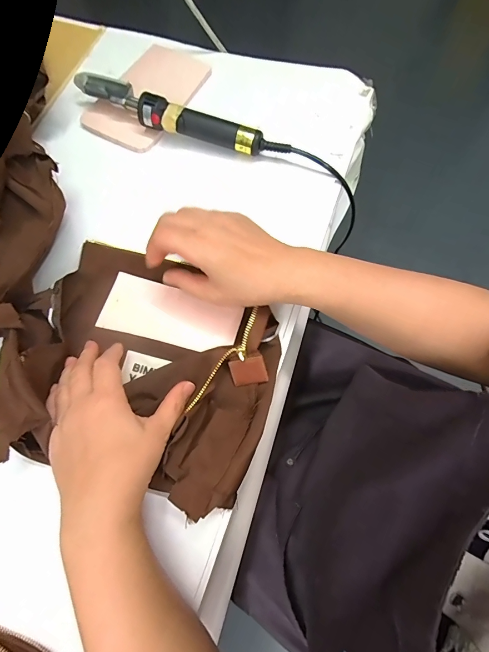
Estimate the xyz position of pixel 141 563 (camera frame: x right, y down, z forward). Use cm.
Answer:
(-7.2, 16.6, 23.5)

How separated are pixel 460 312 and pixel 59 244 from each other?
1.474 ft

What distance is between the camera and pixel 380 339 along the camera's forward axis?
1.092 feet

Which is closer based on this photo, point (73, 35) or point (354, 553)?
point (354, 553)

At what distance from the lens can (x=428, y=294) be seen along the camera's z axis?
0.986 ft

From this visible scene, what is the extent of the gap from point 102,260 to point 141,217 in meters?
0.124

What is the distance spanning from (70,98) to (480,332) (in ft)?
1.943

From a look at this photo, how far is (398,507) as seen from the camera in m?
0.227

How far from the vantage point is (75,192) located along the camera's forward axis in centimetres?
43.6

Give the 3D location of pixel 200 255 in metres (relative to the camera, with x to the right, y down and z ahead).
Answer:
(-0.036, -0.058, 0.277)

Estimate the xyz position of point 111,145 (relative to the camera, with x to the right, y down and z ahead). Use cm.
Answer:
(-17.8, -24.3, 45.3)

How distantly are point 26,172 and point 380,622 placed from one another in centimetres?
49.0

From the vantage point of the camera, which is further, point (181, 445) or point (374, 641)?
point (181, 445)

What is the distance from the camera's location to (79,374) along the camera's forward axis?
0.300 meters

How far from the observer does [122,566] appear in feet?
0.725

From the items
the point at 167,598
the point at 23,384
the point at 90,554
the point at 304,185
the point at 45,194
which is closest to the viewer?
the point at 90,554

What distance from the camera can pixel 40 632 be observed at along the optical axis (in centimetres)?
27.4

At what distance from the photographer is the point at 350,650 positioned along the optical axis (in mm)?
198

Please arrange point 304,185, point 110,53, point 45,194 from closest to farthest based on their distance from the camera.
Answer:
point 45,194, point 304,185, point 110,53

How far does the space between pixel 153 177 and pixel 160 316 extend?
0.217m

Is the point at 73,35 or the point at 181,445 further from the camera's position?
the point at 73,35

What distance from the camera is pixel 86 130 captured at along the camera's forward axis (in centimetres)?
46.0
